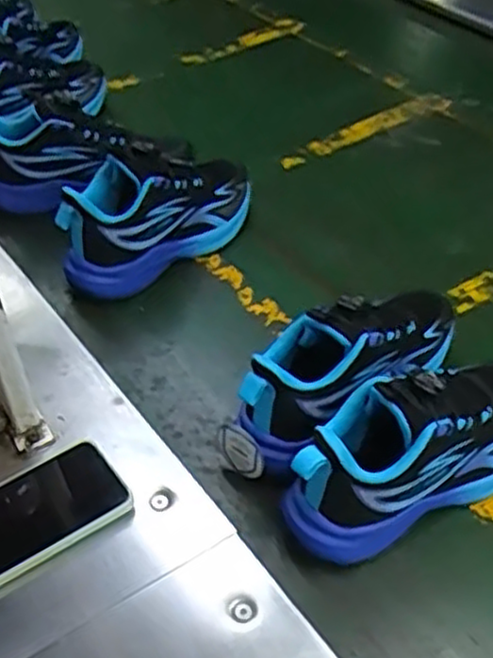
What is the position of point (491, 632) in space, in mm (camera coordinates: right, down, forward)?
(166, 205, 486)

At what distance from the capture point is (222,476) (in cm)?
58.9

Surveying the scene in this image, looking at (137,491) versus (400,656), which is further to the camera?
(137,491)

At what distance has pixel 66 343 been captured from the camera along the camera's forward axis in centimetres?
68.1

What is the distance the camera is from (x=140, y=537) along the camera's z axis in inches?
20.50

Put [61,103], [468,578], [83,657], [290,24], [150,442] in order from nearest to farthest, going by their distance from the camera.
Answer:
[83,657] < [468,578] < [150,442] < [61,103] < [290,24]

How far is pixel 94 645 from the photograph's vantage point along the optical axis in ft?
1.497

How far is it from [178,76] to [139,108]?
102 mm

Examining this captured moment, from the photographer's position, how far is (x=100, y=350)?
2.336 ft

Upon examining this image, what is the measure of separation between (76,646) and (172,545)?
98mm

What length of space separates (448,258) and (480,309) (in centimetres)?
7.7

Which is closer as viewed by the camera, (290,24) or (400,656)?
(400,656)

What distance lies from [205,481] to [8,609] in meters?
0.181

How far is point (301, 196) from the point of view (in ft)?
2.968

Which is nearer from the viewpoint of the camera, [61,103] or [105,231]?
[105,231]

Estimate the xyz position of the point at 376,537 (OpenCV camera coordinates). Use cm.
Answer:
(9.2, 14.9, 51.5)

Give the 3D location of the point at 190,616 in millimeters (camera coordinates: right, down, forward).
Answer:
(-37, 193, 471)

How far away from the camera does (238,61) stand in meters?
1.131

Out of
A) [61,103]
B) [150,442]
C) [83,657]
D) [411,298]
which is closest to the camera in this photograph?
[83,657]

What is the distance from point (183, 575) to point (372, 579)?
0.137m

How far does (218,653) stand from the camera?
45.4 centimetres

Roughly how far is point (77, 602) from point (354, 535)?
200mm

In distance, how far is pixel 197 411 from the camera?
636 millimetres
